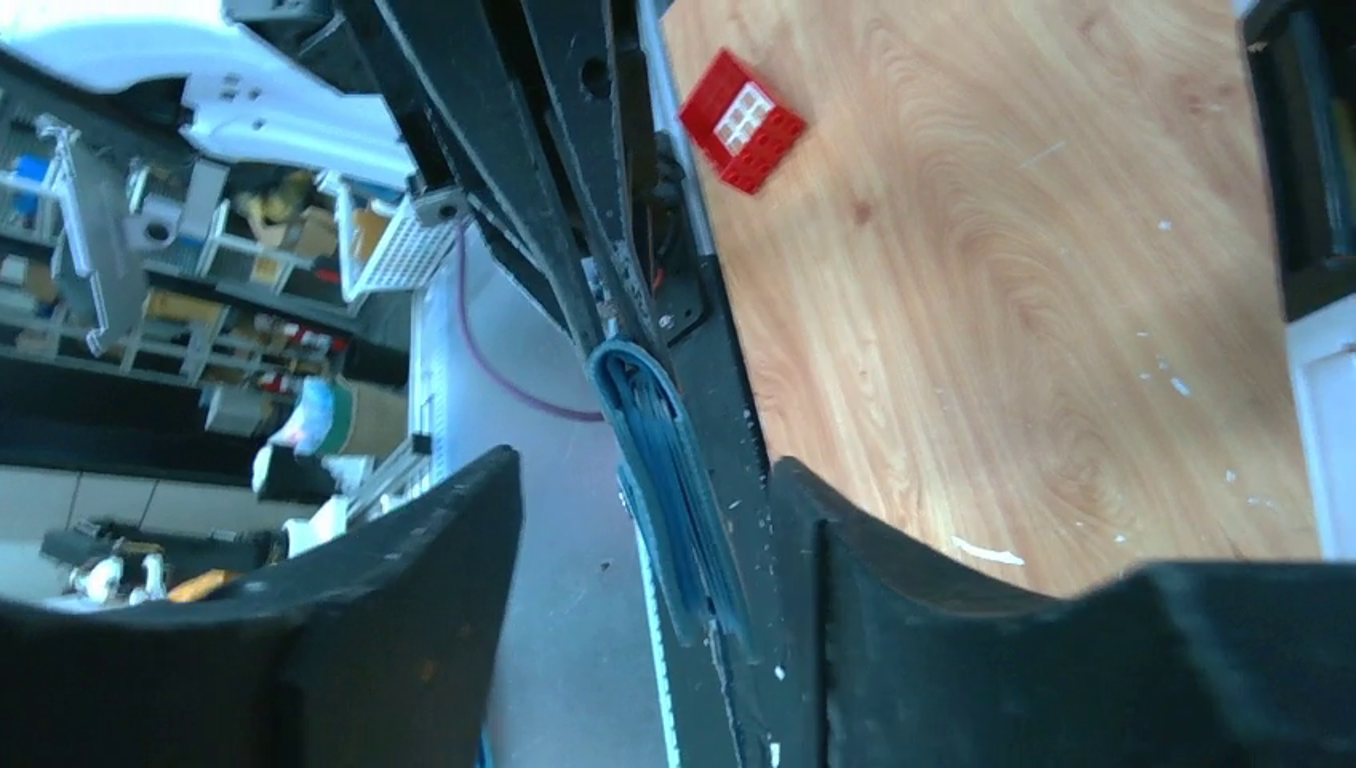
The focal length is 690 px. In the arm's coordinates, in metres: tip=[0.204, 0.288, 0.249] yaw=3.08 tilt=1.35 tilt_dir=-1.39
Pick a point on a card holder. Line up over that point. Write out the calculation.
Card holder: at (664, 480)
Going straight down, the gripper lands at: (643, 463)
Error right in the picture ≈ 0.004 m
Error up in the picture ≈ -0.005 m
Picture right, in the arm's axes = (cos(yaw), sin(yaw)) = (cos(3.08), sin(3.08)) = (-0.998, 0.062)
Picture up, in the arm's axes = (-sin(yaw), cos(yaw)) = (-0.062, -0.998)
Move = error right · picture right + error up · picture up = 0.004 · (-0.998, 0.062) + (-0.005) · (-0.062, -0.998) = (-0.004, 0.005) m
New position = tip + move = (0.204, 0.288) + (-0.004, 0.005) = (0.200, 0.293) m
Distance to move = √((-0.004)² + 0.005²) = 0.006 m
Already lined up (within 0.02 m)? 0.006 < 0.02, so yes
